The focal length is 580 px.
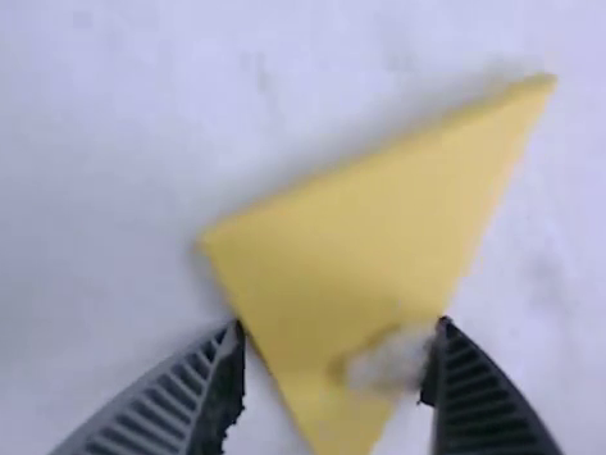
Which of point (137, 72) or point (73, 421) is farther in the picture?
point (73, 421)

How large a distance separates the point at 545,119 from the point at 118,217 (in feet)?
0.274

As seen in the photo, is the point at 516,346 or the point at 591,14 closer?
the point at 591,14

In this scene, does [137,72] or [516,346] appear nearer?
[137,72]

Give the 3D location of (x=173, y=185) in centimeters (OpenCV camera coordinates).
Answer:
(-2.5, -0.8, 11.2)

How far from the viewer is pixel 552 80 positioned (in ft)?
0.352

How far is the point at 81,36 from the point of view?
102 mm

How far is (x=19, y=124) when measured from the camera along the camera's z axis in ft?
0.351

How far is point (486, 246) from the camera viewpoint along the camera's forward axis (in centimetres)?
11.9

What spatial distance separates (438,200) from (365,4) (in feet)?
0.125

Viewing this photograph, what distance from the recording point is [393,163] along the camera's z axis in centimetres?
10.9

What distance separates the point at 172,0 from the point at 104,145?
29 millimetres

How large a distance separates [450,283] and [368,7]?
0.181 ft

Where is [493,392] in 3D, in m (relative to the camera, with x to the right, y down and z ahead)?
(0.033, 0.028, 0.101)

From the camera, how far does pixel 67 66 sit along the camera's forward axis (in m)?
0.104

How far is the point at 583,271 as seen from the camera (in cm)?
12.2

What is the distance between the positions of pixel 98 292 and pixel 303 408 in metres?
0.051

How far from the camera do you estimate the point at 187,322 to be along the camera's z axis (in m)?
0.122

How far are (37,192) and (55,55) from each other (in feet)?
0.087

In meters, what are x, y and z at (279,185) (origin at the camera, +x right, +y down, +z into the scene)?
(-0.005, -0.008, 0.113)

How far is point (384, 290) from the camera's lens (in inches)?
4.59
